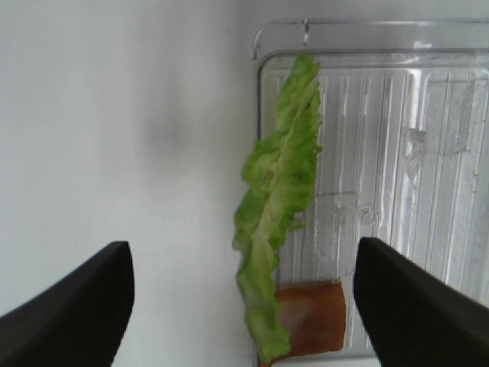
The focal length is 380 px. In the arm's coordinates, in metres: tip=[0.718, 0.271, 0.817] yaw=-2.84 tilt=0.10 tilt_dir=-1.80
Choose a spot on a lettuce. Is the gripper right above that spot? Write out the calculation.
Lettuce: pixel (279, 199)
Spot straight below the gripper: (231, 180)
Gap right in the picture ≈ 0.024 m
Gap up in the picture ≈ -0.004 m
Picture right, in the arm's axes = (cos(yaw), sin(yaw)) = (cos(-2.84), sin(-2.84)) = (-0.955, -0.297)
Picture up, in the arm's axes = (-sin(yaw), cos(yaw)) = (0.297, -0.955)
Move = gap right × picture right + gap up × picture up = 0.024 × (-0.955, -0.297) + (-0.004) × (0.297, -0.955) = (-0.024, -0.003) m
New position = tip + move = (0.718, 0.271) + (-0.024, -0.003) = (0.694, 0.268) m
Length of the move = √((-0.024)² + (-0.003)²) = 0.024 m
Lined up (within 0.02 m)? 0.024 ≥ 0.02, so no
